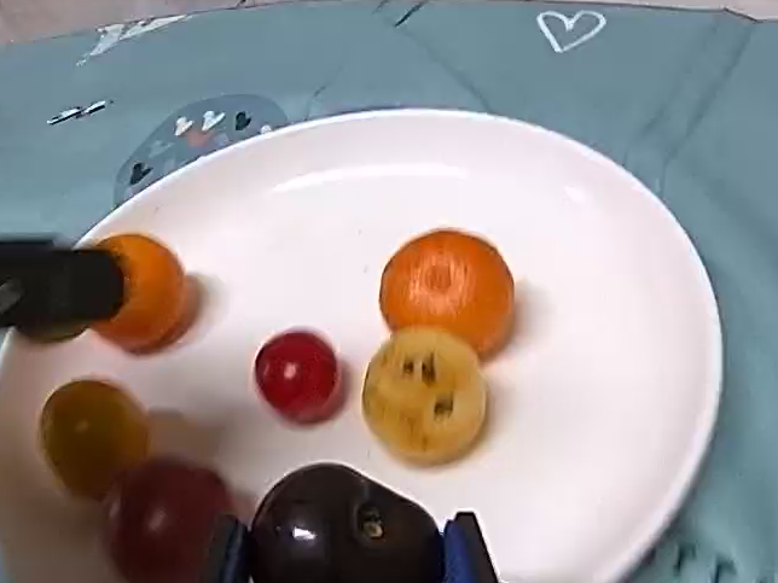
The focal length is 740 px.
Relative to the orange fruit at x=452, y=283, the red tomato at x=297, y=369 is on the left in the image.
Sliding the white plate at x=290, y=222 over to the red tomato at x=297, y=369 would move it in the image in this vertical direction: down.
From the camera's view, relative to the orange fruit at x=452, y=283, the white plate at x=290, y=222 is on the left.
